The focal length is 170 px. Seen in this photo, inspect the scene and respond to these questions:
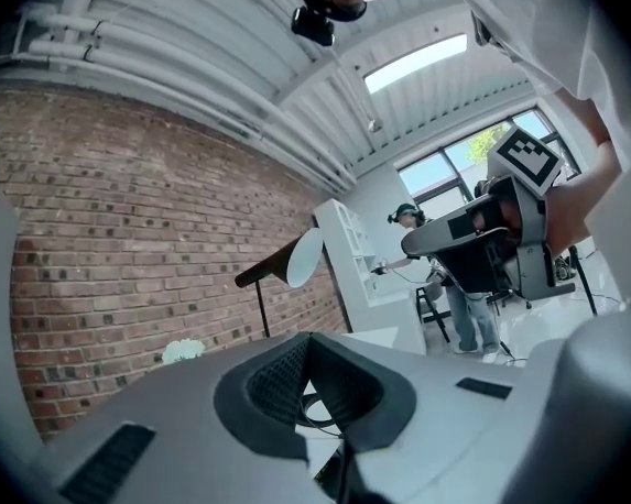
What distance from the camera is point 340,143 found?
2209 millimetres

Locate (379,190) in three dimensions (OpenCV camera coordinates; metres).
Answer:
(1.085, -1.029, 2.634)

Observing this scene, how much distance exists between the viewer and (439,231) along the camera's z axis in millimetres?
139

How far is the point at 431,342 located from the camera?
1599 mm

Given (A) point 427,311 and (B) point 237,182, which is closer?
(B) point 237,182

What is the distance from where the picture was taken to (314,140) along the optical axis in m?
1.60

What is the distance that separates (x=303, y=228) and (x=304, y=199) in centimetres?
45.8

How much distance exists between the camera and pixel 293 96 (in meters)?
1.17

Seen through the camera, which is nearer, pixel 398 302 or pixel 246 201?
pixel 246 201

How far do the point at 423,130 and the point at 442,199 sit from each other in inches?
47.38

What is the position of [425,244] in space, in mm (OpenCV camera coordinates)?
(110, -7, 150)

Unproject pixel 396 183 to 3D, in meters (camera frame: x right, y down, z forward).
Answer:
(1.354, -1.131, 2.497)

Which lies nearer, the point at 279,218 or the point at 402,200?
the point at 279,218

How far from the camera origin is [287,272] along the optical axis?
35.3 centimetres

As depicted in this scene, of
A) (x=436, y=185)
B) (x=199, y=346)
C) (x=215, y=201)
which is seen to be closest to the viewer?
(x=199, y=346)

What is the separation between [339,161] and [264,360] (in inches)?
115.25

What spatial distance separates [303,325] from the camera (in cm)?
115.3

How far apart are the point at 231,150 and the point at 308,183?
1.21m

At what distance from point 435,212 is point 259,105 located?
2.86 m

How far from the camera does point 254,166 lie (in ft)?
4.45

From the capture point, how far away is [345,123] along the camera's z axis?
188.0cm

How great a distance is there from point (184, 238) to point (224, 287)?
0.32 m

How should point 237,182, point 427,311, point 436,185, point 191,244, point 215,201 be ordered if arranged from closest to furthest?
point 191,244
point 215,201
point 237,182
point 427,311
point 436,185
